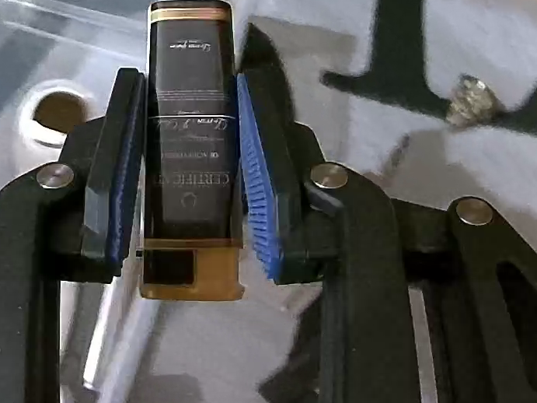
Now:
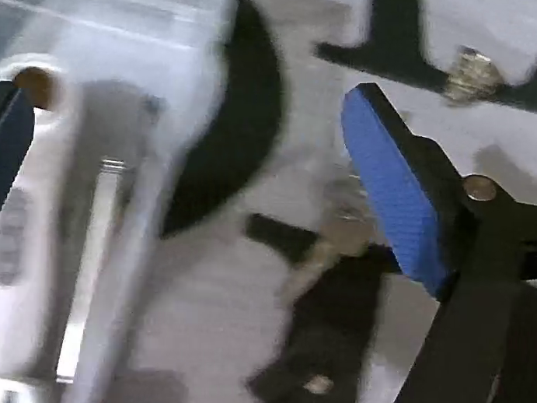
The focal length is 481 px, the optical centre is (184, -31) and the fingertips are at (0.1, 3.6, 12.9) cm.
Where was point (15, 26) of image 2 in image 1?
[37, 54]
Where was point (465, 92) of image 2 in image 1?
[466, 117]
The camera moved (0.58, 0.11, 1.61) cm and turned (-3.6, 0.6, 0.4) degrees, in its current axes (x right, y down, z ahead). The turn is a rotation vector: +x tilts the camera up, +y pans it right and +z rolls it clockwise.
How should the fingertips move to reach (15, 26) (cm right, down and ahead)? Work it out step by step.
Same point in image 1: (37, 54)
Lens distortion: too large to triangulate
Depth by eye: about 26.9 cm
Right of the camera: about -10.0 cm
Down from the camera: about 3.4 cm
Offset = (right, down, depth) - fingertips = (-10.0, 3.4, 26.9) - (0.1, 3.6, 12.9) = (-10.1, -0.2, 14.0) cm
Would closing now pinch that exact spot? no
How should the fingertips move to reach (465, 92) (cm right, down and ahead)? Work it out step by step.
Same point in image 1: (466, 117)
Lens distortion: too large to triangulate
Depth by eye: about 23.4 cm
Right of the camera: about 16.0 cm
Down from the camera: about 7.0 cm
Offset = (right, down, depth) - fingertips = (16.0, 7.0, 23.4) - (0.1, 3.6, 12.9) = (15.9, 3.4, 10.5) cm
Would closing now pinch that exact spot? no
